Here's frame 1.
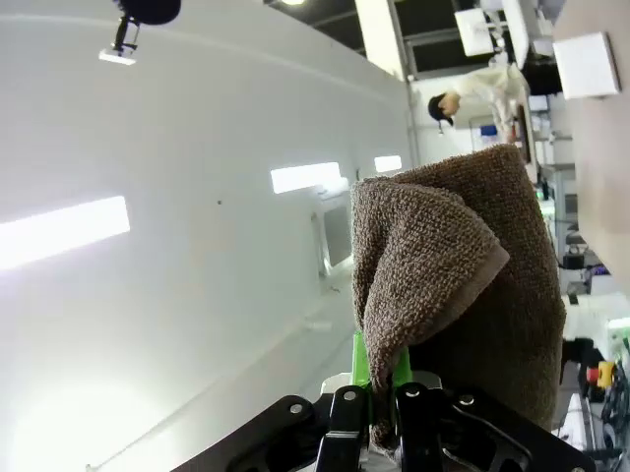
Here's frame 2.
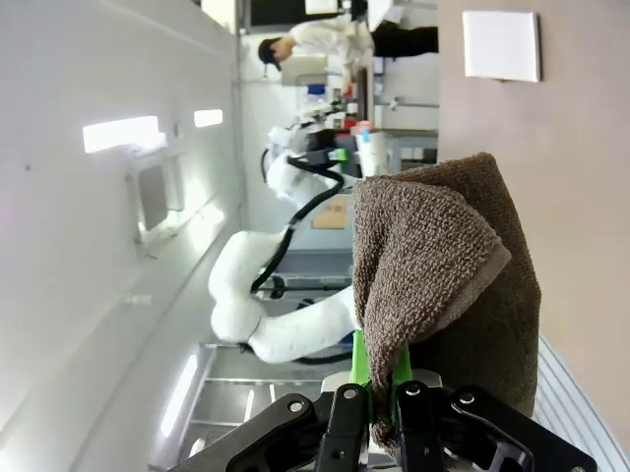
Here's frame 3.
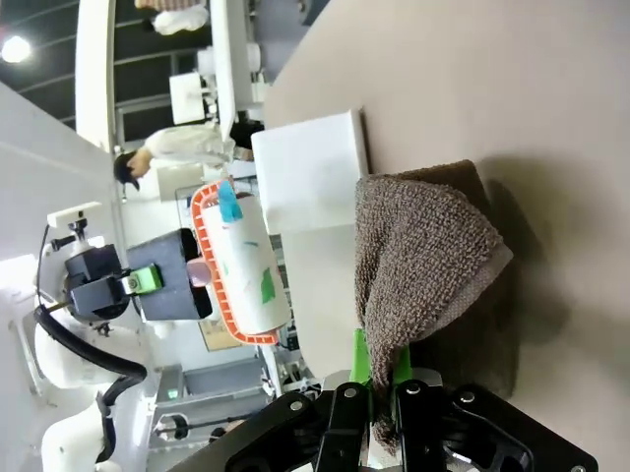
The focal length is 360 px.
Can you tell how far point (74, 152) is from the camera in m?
Roughly 3.59 m.
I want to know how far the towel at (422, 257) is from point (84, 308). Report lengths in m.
Roughly 0.35 m.
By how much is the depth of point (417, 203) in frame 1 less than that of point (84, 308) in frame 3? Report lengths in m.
0.21 m.
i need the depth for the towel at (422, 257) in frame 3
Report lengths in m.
Roughly 0.11 m.
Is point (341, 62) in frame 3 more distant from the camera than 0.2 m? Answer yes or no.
Yes.
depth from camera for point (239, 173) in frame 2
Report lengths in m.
Roughly 5.74 m.
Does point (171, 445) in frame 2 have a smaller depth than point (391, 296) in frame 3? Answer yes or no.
No.
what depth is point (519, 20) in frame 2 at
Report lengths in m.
Roughly 0.37 m.
